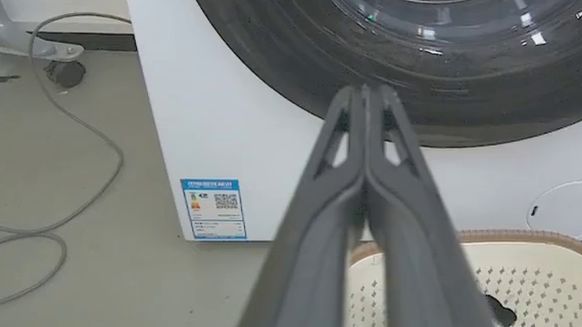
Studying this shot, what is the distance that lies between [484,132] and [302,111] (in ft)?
0.640

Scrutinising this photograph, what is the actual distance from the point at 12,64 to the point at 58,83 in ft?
0.544

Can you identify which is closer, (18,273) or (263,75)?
(263,75)

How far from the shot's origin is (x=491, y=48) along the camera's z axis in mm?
465

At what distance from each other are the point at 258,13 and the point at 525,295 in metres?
0.428

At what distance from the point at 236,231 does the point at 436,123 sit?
1.054ft

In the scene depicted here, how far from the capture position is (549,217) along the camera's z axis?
2.063ft

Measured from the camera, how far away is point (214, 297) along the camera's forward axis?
69.6cm

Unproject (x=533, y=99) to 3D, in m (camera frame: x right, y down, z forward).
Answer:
(0.238, -0.060, 0.463)

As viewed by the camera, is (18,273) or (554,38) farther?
(18,273)

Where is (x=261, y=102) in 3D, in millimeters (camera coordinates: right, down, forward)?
(-31, -65, 548)

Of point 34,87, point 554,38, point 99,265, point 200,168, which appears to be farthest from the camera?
point 34,87

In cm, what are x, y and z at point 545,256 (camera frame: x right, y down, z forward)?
(27.4, 10.4, 52.8)

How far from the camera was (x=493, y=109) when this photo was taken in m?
0.477

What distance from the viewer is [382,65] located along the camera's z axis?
1.561ft

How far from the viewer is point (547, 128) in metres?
0.484

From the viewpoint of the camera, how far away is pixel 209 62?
519 mm

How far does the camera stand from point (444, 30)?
489mm

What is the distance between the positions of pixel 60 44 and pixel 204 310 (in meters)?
0.712

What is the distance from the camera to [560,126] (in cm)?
48.2

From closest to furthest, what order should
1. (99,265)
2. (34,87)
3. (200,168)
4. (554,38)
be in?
(554,38)
(200,168)
(99,265)
(34,87)

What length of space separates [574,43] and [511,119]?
0.098m
